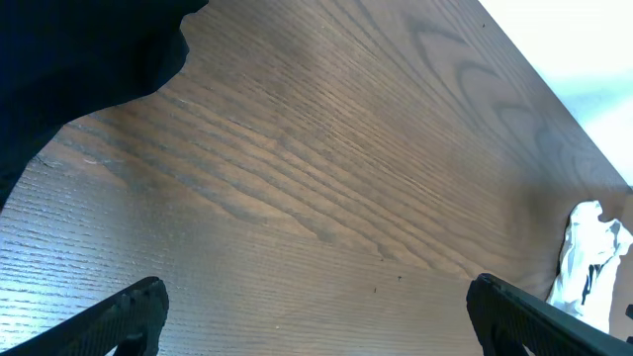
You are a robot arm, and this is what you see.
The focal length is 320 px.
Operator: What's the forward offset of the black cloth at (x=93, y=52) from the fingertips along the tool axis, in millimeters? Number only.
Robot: 66
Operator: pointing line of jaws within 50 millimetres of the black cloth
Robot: No
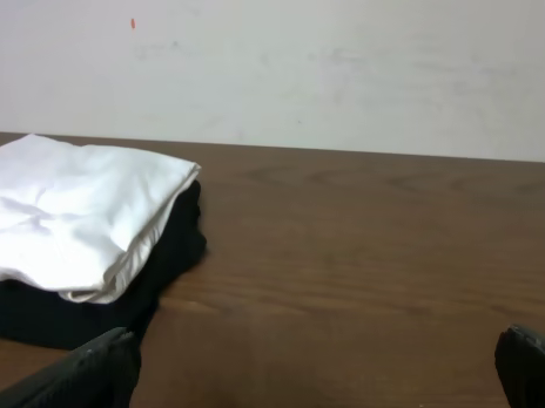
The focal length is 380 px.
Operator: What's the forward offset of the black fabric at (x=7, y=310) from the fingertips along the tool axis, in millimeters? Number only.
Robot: 138
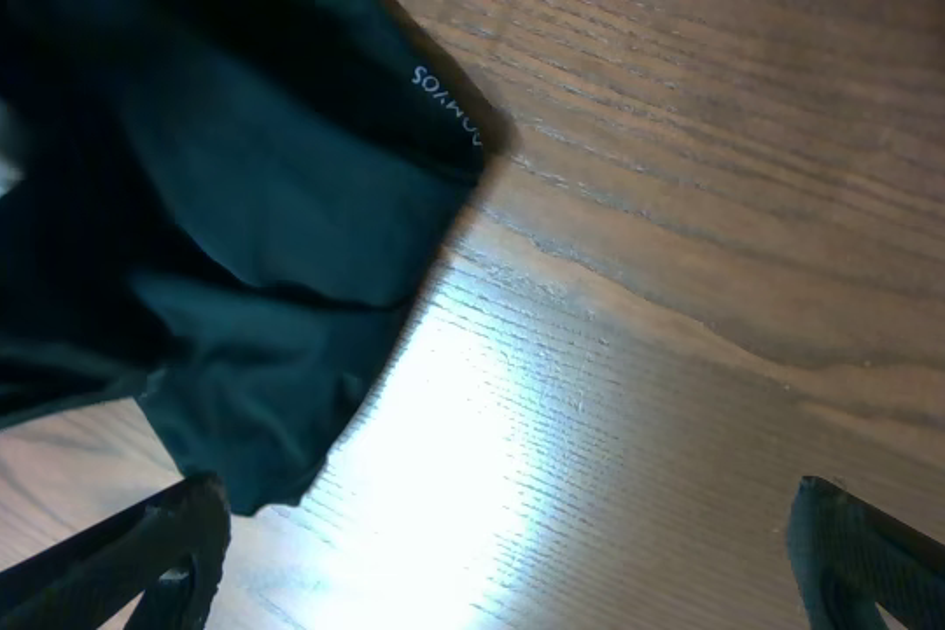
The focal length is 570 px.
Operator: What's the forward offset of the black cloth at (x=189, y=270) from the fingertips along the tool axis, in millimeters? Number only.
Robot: 175
